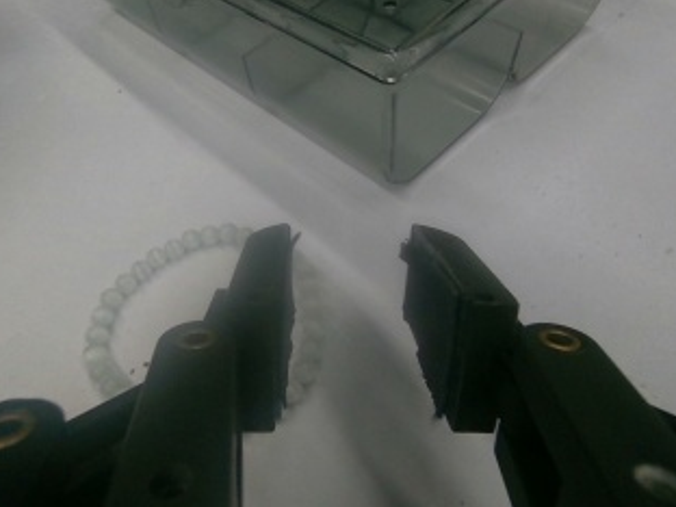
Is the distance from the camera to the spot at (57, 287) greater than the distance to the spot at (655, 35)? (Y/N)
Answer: N
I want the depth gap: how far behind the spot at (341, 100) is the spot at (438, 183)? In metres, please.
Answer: 0.022 meters.
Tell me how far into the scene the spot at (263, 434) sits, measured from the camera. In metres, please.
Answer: 0.109 meters from the camera.
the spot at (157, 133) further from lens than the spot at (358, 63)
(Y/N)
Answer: Y
